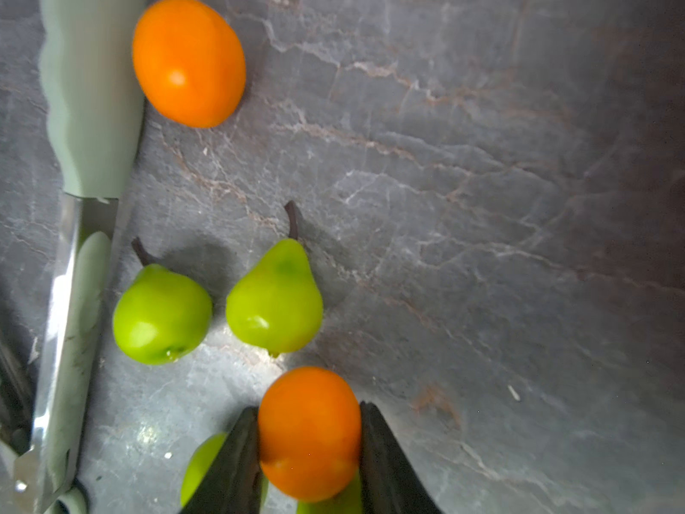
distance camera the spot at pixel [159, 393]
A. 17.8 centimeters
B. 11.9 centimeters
B
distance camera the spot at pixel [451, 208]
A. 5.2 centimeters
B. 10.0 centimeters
B
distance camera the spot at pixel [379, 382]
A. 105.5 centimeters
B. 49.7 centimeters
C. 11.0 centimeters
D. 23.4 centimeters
C
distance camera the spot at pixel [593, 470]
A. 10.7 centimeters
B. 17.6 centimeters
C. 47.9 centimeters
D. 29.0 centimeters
A
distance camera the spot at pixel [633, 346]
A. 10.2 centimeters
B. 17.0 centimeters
A
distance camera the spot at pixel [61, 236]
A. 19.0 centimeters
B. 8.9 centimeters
B
